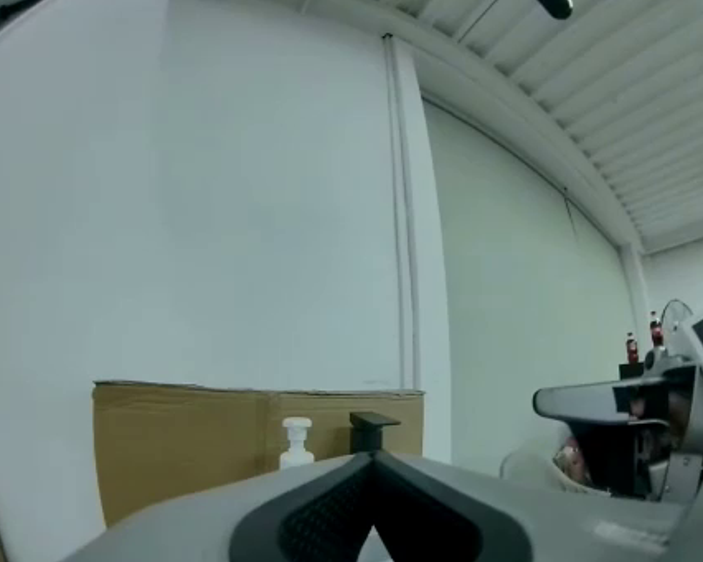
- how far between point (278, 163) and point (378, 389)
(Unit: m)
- roughly 0.571 m
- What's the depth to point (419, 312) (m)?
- About 0.546 m from the camera.
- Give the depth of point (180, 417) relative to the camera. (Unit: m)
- The camera is 0.318 m from point (180, 417).
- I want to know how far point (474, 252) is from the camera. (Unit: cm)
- Looks like 103.8 cm.
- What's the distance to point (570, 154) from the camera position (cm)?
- Estimated at 159.1 cm.
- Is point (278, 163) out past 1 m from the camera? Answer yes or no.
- No
